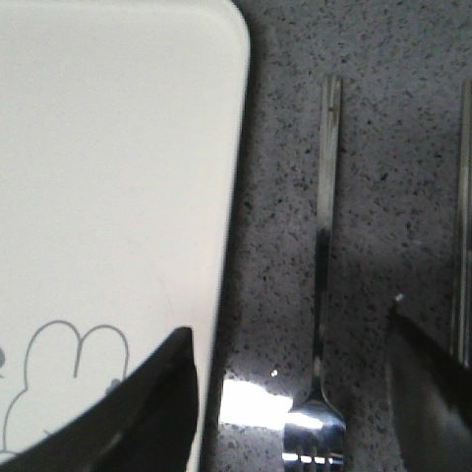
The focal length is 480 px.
Someone wants to drag the fork at (323, 247) to the tray at (98, 177). Do they drag it right or left in the picture?
Answer:
Left.
What's the vertical direction in the image for the gripper to retreat from the tray at (98, 177)?
Answer:
Down.
